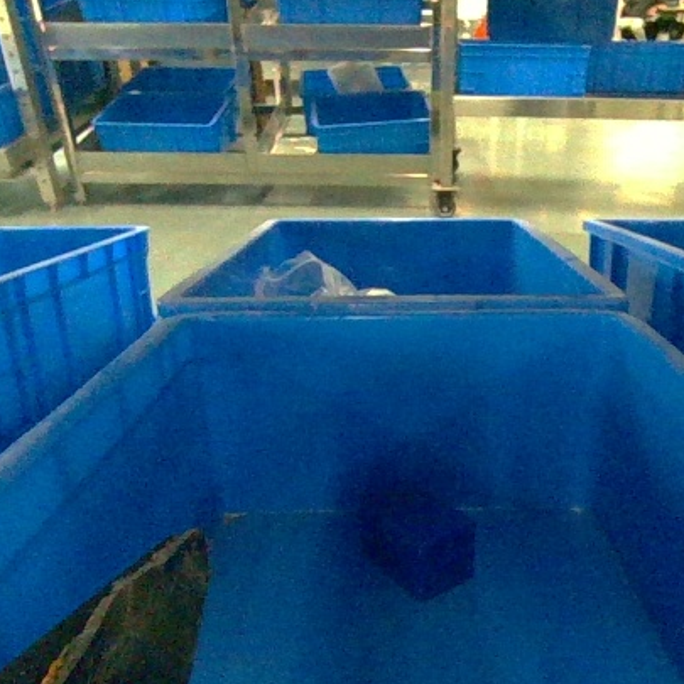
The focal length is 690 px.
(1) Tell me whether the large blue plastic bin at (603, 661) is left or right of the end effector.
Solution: right
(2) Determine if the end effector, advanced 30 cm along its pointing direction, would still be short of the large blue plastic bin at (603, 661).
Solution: No
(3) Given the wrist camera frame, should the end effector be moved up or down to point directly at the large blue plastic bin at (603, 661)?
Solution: down
